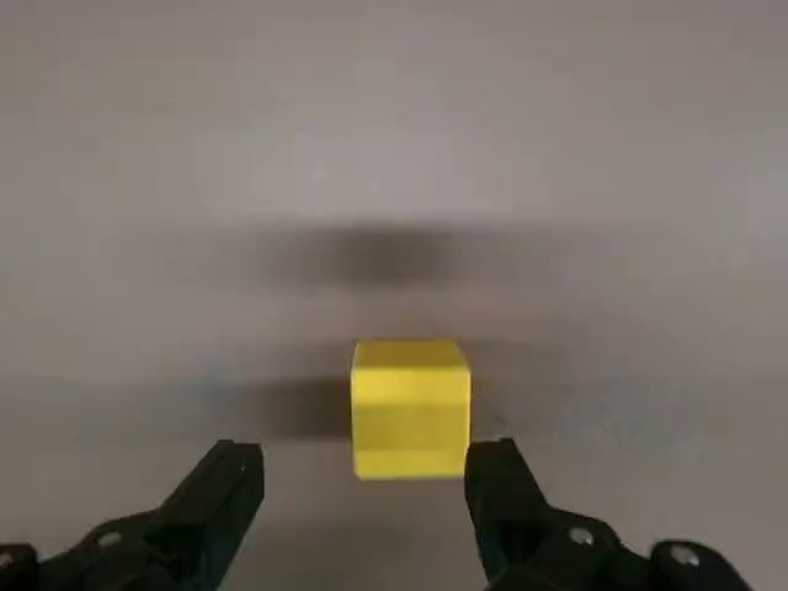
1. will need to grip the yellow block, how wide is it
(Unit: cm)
5.0
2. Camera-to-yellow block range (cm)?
19.8
